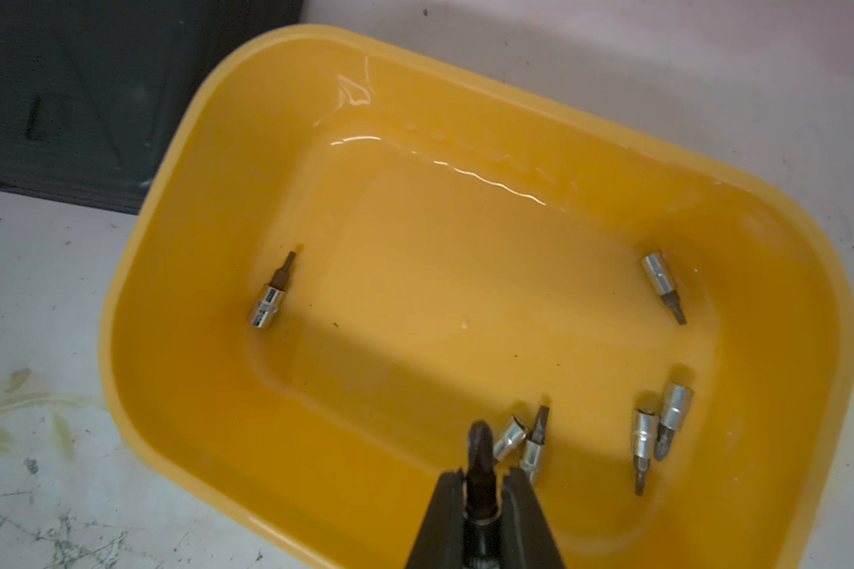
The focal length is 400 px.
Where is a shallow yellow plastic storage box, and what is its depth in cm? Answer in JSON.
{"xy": [469, 209], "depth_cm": 20.0}
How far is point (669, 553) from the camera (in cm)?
15.9
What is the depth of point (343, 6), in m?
0.225
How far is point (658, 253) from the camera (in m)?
0.181
